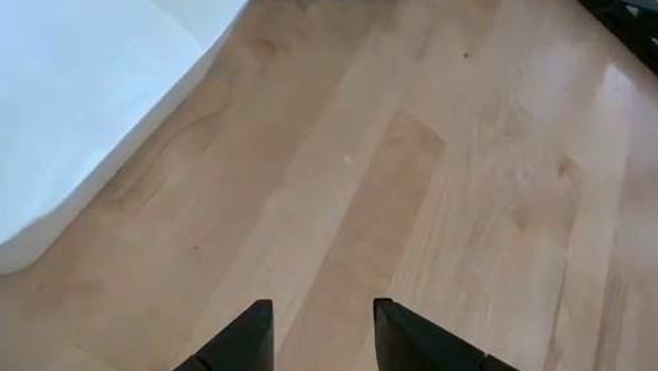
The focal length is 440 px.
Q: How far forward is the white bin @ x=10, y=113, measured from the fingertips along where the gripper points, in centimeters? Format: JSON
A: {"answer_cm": 12.6}
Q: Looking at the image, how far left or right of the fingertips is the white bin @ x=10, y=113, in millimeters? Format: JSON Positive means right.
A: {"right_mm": -145}
